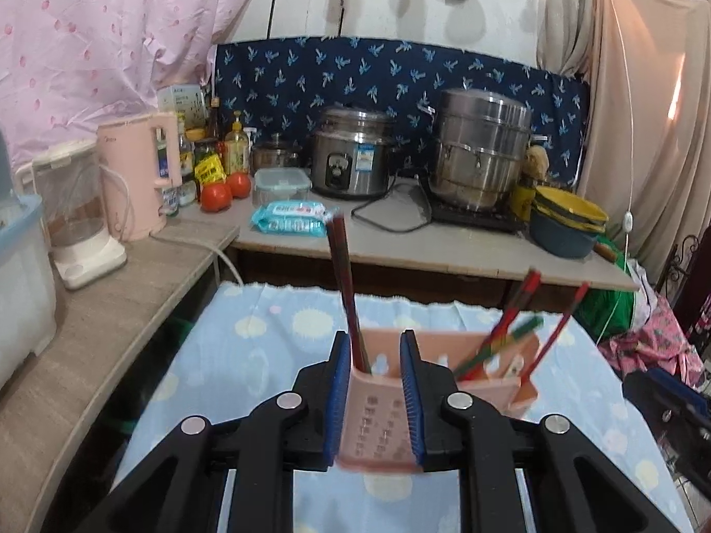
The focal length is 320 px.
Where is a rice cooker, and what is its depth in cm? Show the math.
Location: (353, 151)
Edges: (312, 150), (389, 157)
Size in pixels = √((389 - 312)² + (157 - 150)²) = 77 px
Real size ≈ 22.4 cm
Distance from the camera = focal length × real size / size in pixels = 320 × 22.4 / 77 = 93.1 cm
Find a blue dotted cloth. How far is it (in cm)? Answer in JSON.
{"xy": [248, 355], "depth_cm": 38.2}
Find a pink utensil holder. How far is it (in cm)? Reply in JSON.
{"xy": [379, 412], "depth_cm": 22.9}
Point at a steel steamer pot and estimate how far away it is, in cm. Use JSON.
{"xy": [480, 146], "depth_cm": 76.0}
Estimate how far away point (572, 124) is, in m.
0.96
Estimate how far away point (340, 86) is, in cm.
102.2
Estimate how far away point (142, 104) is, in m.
0.67
